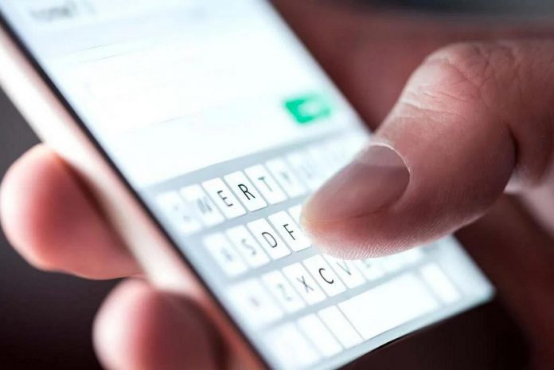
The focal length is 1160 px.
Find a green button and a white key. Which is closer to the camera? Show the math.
Green button: at (309, 108), depth ≈ 32.9 cm
White key: at (388, 305), depth ≈ 29.6 cm
Depths: 29.6 < 32.9
Closer: white key
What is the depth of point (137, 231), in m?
0.279
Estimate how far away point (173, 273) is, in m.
0.275
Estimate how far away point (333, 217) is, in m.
0.274
